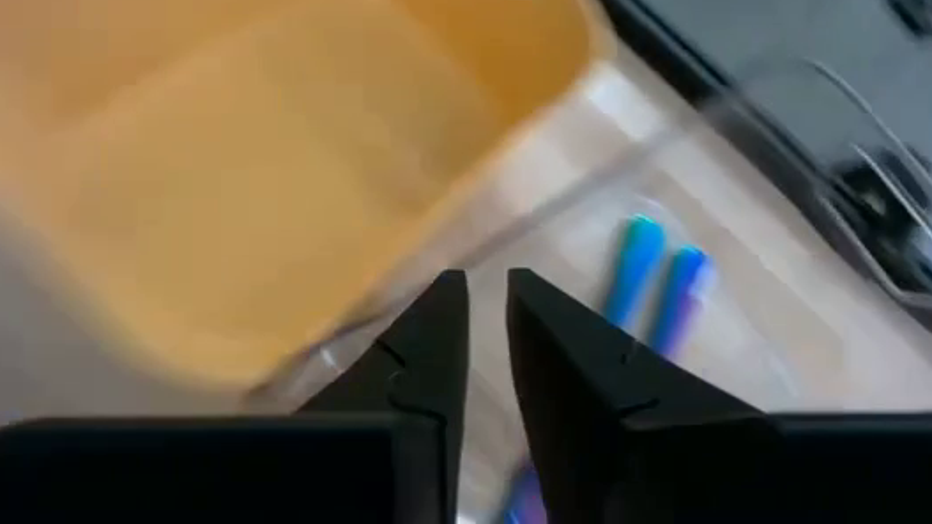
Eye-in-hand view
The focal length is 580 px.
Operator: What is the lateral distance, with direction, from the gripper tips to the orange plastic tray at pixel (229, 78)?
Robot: To line the gripper up with the orange plastic tray at pixel (229, 78), it needs to move 4.1 inches to the left.
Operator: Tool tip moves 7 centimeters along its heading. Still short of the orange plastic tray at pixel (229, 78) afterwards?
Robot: yes
